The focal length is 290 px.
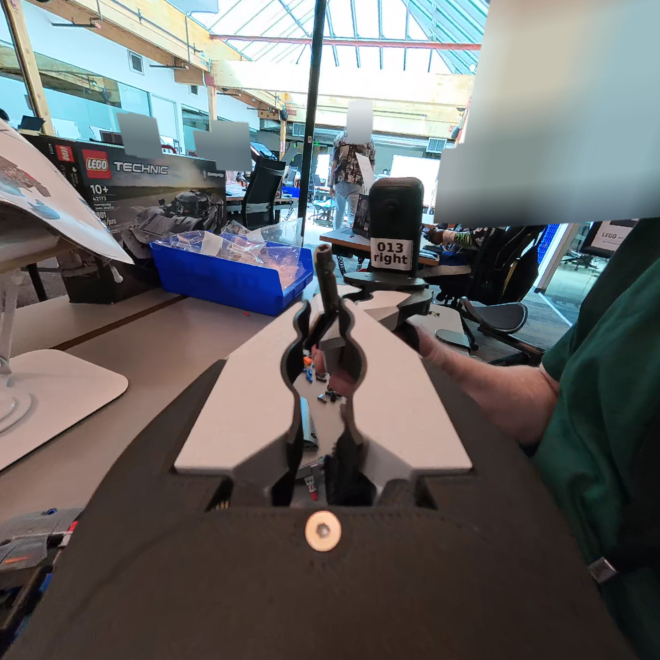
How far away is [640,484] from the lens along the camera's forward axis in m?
0.203

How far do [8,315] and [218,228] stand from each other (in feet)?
1.785

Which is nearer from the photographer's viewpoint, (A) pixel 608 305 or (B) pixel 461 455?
(B) pixel 461 455

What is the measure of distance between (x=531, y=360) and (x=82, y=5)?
800.5 cm

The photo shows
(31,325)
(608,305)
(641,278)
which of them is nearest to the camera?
(641,278)

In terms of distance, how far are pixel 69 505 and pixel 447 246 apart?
2.287 m

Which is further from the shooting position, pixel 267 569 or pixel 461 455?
pixel 461 455

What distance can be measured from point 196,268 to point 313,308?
47.9 centimetres

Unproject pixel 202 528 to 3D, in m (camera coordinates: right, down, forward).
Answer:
(-0.022, 0.034, 0.049)

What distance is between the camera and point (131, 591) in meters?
0.042

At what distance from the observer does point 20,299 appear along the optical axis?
1.797 m

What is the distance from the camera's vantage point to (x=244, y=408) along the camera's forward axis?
7.6 centimetres

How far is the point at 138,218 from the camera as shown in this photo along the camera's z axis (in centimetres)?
54.1

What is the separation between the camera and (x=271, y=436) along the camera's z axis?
6.9 cm

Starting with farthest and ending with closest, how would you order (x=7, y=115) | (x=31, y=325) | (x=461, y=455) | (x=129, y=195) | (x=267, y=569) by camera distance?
(x=7, y=115) → (x=129, y=195) → (x=31, y=325) → (x=461, y=455) → (x=267, y=569)

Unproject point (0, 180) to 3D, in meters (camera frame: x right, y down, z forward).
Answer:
(-0.334, -0.151, 0.284)

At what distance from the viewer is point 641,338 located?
0.223 m

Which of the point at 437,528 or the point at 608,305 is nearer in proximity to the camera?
the point at 437,528

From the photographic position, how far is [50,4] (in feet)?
14.614

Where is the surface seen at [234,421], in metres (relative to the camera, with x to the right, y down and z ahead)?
(-0.025, 0.023, 0.073)

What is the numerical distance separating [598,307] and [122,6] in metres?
7.851

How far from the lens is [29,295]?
1855 mm

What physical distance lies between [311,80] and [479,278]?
1537 millimetres
